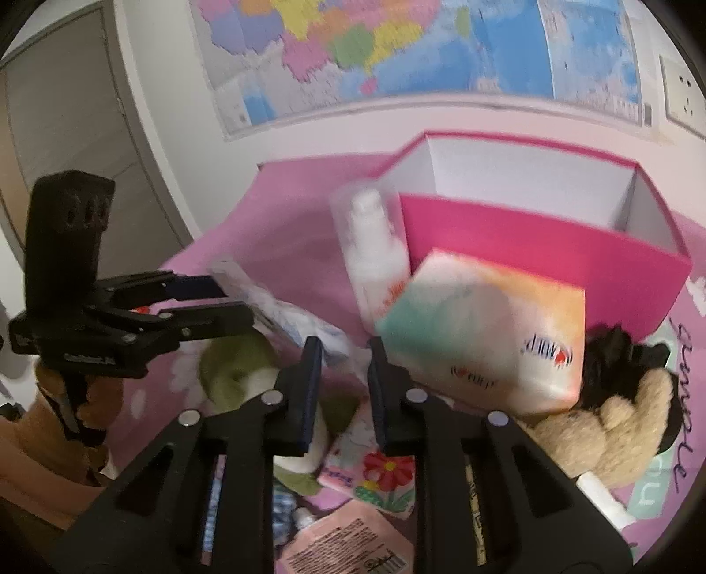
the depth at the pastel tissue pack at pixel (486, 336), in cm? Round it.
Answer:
13 centimetres
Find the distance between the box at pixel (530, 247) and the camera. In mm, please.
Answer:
146 millimetres
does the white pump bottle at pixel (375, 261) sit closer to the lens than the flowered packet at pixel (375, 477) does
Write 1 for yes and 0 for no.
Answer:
0
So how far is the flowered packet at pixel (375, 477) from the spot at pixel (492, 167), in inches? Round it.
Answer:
13 inches
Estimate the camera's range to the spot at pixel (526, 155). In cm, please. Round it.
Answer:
23 centimetres
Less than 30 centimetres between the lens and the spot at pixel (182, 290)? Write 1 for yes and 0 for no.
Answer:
1
